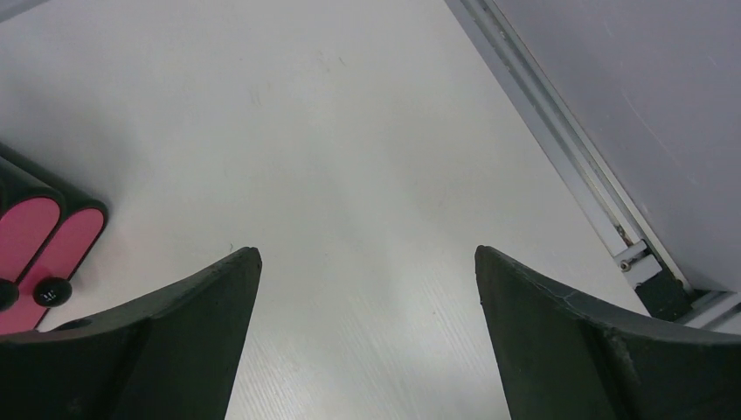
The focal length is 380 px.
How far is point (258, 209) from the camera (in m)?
0.422
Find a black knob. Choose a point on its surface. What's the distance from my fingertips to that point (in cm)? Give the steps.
Where the fingertips would meet: pixel (364, 254), depth ≈ 15.0 cm
Black knob: pixel (52, 292), depth ≈ 36.8 cm
Forward = object depth − fingertip depth = 36.8 − 15.0 = 21.8 cm
Right of the fingertips ≈ -30.9 cm
Down from the fingertips ≈ 6.3 cm
Total distance = √(forward² + right² + down²) = √(21.8² + (-30.9)² + 6.3²) = 38.3 cm
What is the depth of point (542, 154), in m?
0.431
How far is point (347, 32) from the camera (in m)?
0.456
